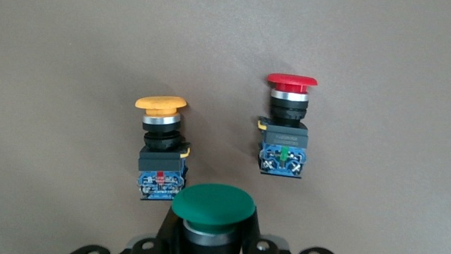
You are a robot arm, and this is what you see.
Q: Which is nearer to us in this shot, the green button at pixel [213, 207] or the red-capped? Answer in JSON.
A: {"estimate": "green button"}
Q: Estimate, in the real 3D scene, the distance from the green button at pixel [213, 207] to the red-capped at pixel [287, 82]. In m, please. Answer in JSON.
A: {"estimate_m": 0.113}
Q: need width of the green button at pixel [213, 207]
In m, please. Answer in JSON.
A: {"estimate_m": 0.039}
